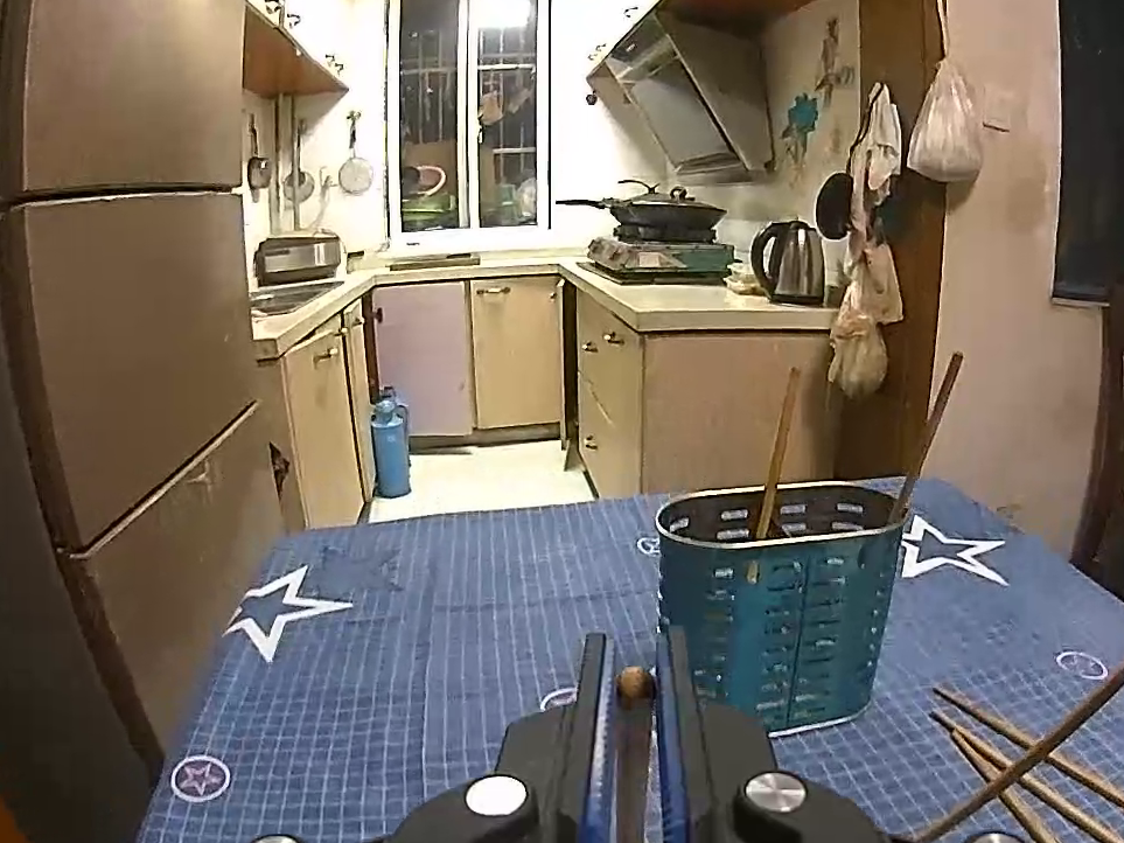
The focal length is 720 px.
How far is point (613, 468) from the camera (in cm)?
211.4
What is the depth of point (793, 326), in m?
1.647
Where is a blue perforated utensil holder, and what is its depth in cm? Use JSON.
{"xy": [784, 621], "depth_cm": 39.6}
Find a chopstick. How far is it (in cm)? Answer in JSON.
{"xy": [1012, 732], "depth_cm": 40.6}
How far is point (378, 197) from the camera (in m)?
3.024
